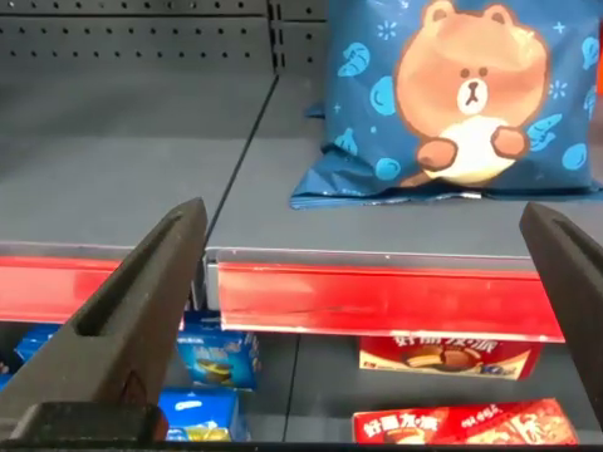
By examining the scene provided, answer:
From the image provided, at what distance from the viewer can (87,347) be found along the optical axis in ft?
0.246

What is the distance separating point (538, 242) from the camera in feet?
0.350

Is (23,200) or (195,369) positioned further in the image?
(195,369)

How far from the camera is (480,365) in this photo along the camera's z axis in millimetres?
532

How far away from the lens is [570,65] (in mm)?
177

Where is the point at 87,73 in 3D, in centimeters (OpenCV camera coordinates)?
(-21.1, -15.2, 42.6)

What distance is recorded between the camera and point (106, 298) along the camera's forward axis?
86 mm

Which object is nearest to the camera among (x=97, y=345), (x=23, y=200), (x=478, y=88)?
(x=97, y=345)

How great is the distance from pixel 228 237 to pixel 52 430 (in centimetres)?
16.5

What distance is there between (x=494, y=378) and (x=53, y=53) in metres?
0.650

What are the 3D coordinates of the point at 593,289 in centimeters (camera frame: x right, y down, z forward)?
(6.2, 1.4, 8.2)

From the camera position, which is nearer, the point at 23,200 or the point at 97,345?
the point at 97,345

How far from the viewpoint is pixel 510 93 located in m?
0.179

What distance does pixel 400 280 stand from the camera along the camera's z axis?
0.669ft

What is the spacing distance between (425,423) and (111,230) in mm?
363

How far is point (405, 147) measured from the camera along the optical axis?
0.193m

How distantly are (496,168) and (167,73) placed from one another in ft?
1.101

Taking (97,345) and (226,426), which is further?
(226,426)

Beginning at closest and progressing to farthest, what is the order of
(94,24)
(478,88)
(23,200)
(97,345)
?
(97,345)
(478,88)
(23,200)
(94,24)

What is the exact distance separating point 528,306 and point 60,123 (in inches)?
14.27

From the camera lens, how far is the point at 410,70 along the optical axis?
0.593ft

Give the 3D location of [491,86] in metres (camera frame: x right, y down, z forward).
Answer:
(0.086, -0.063, 0.178)

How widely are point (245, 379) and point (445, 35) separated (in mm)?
490
